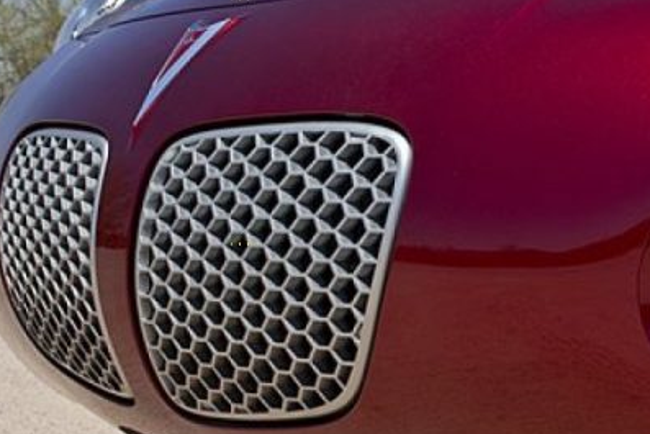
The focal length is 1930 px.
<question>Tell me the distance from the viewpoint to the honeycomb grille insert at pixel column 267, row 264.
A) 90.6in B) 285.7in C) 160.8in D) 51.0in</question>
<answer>D)</answer>
